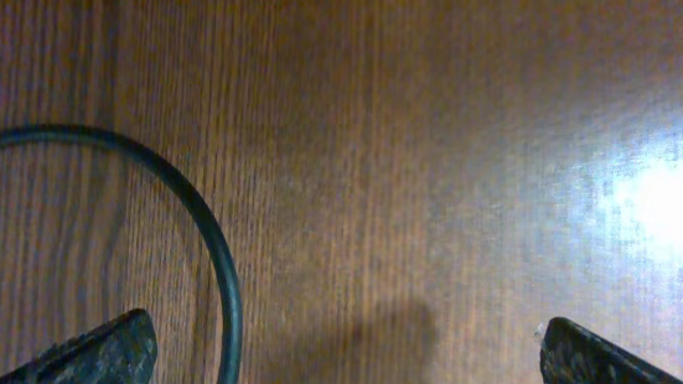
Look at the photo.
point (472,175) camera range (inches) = 5
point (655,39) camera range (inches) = 5
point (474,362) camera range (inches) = 5
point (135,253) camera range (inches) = 6
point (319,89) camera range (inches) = 5
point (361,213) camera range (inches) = 5
